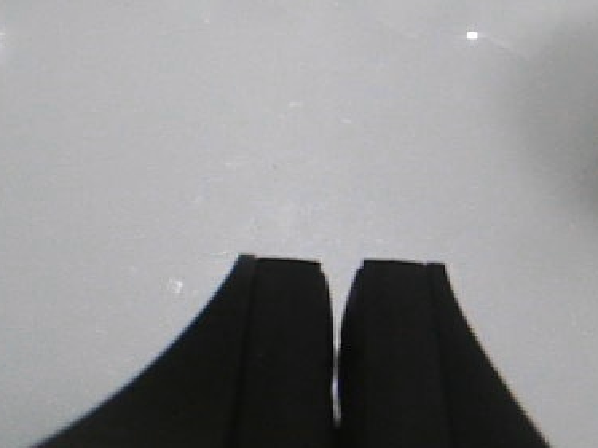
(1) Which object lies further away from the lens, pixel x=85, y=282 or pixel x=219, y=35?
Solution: Pixel x=219, y=35 is further away.
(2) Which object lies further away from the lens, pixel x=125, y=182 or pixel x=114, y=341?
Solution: Pixel x=125, y=182 is further away.
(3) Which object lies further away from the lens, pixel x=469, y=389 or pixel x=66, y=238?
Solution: Pixel x=66, y=238 is further away.
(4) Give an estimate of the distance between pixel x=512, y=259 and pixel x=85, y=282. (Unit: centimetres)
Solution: The distance is about 22.5 cm.
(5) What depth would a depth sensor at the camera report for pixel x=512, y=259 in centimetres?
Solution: I'd say 41.7 cm.
